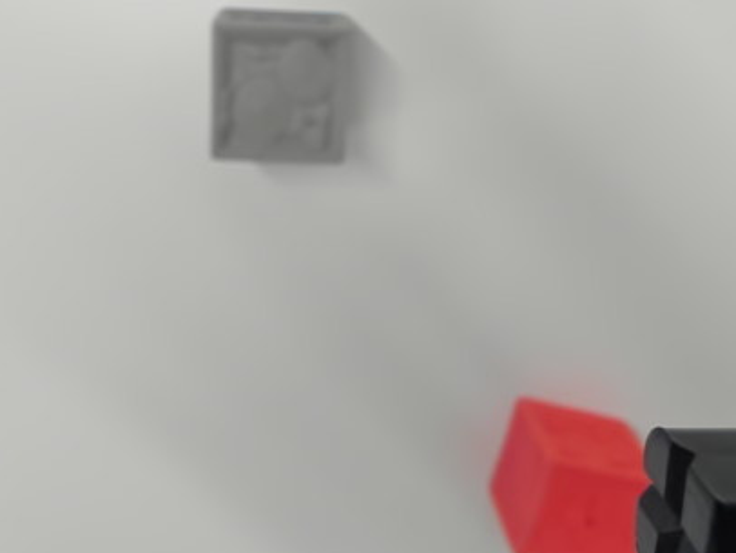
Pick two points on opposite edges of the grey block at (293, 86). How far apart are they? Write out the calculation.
True size ≈ 5.3 cm
Edges: (213, 86), (348, 86)
Size in pixels = 348 - 213 = 135 px
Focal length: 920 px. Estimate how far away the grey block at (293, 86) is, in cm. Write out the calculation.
Depth = focal length · true size / size in pixels = 920 · 5.3 / 135 = 36.1 cm
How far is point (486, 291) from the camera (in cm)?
43.5
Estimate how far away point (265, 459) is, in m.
0.46
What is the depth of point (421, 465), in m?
0.46
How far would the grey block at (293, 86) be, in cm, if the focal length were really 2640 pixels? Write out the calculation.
Depth = focal length · true size / size in pixels = 2640 · 5.3 / 135 = 103.6 cm
